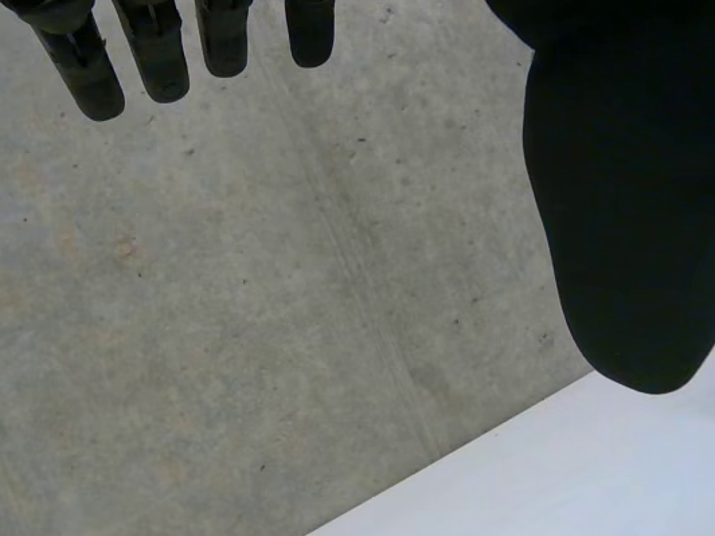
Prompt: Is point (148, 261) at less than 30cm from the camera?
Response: No

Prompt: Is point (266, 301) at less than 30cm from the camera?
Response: No

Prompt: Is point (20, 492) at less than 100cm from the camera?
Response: Yes

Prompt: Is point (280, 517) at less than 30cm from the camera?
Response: No

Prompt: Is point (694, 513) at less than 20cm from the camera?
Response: No

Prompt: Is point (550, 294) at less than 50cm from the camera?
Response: No

